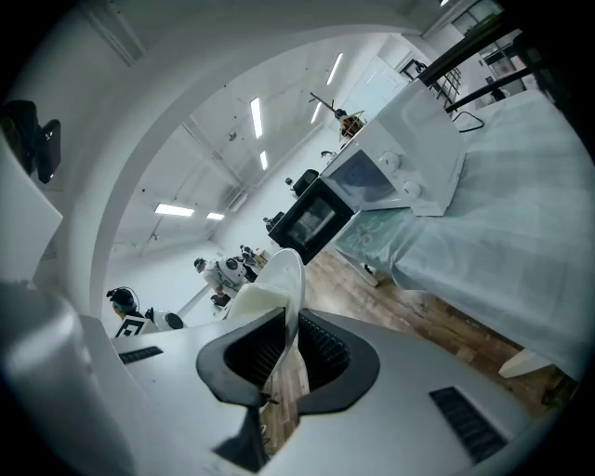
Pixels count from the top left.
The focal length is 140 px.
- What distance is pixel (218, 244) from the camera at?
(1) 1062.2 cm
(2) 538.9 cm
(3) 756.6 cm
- (2)
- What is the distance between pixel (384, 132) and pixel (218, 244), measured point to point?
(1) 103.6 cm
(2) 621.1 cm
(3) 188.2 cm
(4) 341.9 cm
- (2)
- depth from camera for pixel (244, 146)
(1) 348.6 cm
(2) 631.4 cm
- (1)
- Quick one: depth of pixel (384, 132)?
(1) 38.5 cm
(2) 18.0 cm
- (2)
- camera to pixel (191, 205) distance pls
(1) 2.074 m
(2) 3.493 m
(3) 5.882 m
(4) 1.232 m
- (2)
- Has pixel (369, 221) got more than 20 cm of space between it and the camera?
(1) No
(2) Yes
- (2)
